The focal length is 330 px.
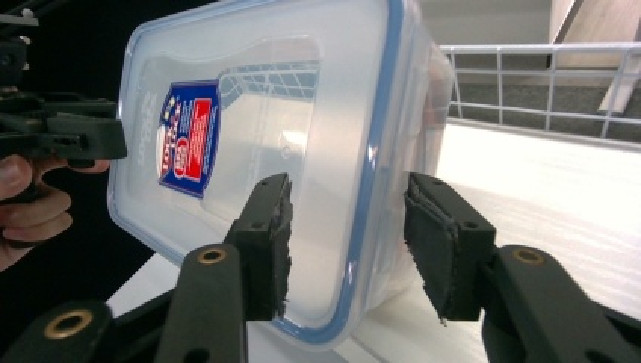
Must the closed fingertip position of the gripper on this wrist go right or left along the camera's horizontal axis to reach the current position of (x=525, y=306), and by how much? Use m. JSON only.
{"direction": "right", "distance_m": 0.027}

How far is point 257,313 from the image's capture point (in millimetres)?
78

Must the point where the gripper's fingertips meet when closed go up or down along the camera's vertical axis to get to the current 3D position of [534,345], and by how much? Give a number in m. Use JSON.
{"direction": "down", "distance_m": 0.020}

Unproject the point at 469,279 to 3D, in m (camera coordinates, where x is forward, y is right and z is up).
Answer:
(0.075, 0.034, -0.023)

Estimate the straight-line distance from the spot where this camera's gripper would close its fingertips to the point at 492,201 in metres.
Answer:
0.340

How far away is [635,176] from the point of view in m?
0.348

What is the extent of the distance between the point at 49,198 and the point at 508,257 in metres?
0.280

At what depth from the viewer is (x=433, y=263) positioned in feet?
0.278

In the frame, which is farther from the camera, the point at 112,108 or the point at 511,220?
the point at 511,220

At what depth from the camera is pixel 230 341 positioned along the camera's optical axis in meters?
0.049

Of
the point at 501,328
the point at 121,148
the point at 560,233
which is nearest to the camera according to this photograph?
the point at 501,328

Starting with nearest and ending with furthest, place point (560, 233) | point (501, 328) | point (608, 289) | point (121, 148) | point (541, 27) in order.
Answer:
point (501, 328)
point (121, 148)
point (608, 289)
point (560, 233)
point (541, 27)

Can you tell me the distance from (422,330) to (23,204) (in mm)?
337

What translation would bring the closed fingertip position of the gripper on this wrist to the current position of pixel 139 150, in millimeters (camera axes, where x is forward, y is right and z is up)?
(130, -142, 29)

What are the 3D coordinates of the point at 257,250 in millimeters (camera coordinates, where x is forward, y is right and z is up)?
(74, -14, -16)

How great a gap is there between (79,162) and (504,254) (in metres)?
0.254

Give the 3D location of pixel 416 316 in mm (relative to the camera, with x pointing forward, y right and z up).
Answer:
(323, 95, -134)

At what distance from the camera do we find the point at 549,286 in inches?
2.38

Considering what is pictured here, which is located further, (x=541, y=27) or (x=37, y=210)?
(x=541, y=27)

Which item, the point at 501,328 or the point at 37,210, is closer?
the point at 501,328

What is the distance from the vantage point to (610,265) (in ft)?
0.984

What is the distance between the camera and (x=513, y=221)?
36.4 cm

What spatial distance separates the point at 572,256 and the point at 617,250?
3.7 centimetres

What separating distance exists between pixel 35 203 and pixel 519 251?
28.2 centimetres

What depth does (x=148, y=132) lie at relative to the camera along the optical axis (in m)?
0.233

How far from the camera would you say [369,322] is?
0.336 metres
